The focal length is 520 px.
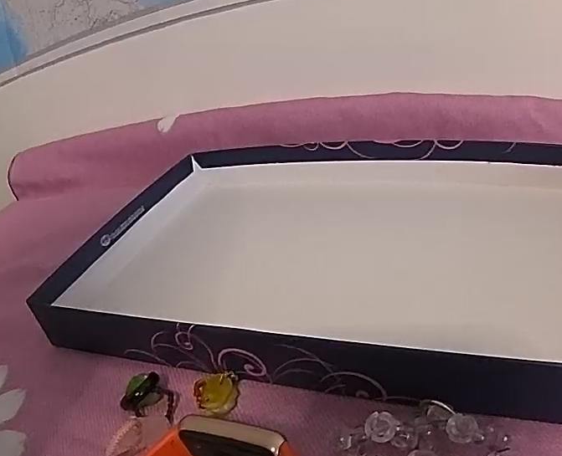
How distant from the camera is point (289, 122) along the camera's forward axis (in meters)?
0.43

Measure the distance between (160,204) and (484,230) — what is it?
8.76 inches

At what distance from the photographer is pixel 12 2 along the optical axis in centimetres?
51.7

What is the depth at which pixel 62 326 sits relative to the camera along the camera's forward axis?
10.21 inches

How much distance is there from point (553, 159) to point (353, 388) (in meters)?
0.20

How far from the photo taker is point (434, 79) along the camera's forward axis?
14.95 inches

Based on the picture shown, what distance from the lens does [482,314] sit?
0.702ft

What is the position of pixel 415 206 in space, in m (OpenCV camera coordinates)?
(0.081, -0.015, 0.306)

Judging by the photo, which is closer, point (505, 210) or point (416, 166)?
point (505, 210)

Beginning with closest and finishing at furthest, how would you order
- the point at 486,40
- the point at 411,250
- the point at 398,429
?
the point at 398,429, the point at 411,250, the point at 486,40

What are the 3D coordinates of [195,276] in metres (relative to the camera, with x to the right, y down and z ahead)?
(-0.050, 0.027, 0.296)

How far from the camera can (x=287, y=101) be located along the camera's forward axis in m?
0.44

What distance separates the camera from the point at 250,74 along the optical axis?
44.9 cm

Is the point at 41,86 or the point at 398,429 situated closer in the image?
the point at 398,429

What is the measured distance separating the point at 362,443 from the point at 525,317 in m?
0.10

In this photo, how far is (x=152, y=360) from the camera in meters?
0.24

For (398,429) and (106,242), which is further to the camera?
(106,242)

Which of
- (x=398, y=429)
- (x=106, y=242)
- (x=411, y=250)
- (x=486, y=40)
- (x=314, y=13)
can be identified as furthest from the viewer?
(x=314, y=13)

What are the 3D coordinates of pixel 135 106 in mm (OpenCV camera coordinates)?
(-153, -133, 521)

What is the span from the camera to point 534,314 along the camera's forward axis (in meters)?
0.21

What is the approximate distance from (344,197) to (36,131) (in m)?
0.46

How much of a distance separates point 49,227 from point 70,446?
300 mm

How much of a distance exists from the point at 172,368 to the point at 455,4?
316 millimetres
